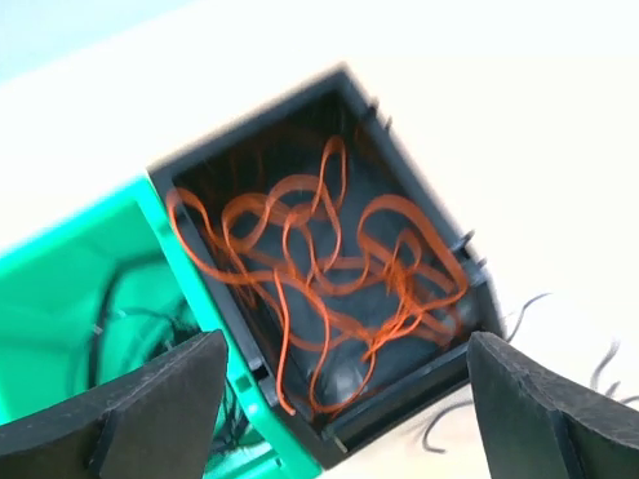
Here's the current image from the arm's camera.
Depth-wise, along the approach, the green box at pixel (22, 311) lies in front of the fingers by 3.5 inches.
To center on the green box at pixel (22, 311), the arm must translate left.
